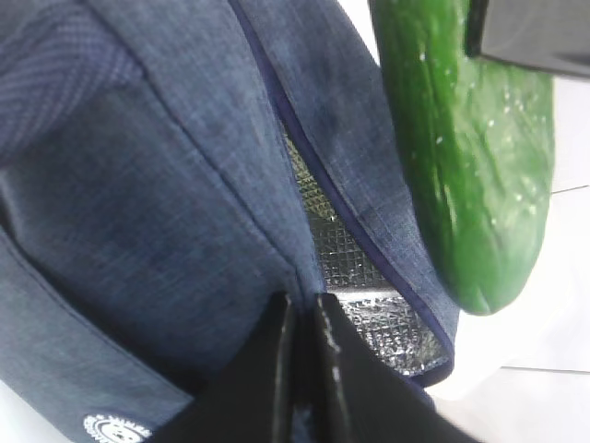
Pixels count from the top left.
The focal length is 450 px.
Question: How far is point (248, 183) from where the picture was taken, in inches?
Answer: 4.2 in

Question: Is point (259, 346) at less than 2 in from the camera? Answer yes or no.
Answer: no

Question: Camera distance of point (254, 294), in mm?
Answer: 117 mm

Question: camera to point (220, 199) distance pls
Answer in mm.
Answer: 106 mm

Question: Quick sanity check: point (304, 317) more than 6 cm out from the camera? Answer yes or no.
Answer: yes

